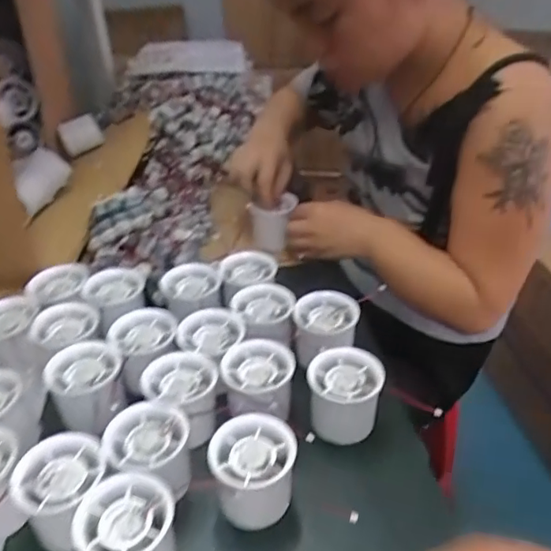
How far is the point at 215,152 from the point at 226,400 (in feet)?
1.601

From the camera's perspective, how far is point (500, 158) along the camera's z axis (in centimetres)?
49.3

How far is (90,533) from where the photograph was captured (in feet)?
1.058

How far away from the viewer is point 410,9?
0.527 m

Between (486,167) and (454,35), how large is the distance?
17.7cm

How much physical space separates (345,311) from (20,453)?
28.0 centimetres

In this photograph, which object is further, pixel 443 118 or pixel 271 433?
pixel 443 118

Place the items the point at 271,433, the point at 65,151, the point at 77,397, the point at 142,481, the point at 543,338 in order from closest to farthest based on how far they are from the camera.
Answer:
the point at 142,481 < the point at 271,433 < the point at 77,397 < the point at 65,151 < the point at 543,338

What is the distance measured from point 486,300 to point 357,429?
0.216 m

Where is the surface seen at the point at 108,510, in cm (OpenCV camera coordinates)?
(-10.2, 14.3, 32.7)

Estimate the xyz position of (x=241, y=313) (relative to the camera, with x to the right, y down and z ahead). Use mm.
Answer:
(-30, 35, 486)

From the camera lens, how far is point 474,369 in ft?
2.469

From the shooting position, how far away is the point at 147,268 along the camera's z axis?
1.794 ft

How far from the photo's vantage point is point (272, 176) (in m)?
0.643

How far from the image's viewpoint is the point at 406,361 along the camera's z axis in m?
0.752

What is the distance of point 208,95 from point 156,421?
713mm

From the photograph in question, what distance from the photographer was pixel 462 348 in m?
0.719

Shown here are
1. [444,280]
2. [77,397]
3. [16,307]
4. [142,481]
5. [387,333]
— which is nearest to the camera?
[142,481]

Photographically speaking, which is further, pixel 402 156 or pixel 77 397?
pixel 402 156

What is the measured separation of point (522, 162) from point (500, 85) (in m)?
0.076

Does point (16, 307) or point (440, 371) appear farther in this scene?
point (440, 371)

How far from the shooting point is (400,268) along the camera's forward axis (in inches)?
22.54

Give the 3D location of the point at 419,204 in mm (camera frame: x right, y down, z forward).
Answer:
(159, -78, 593)
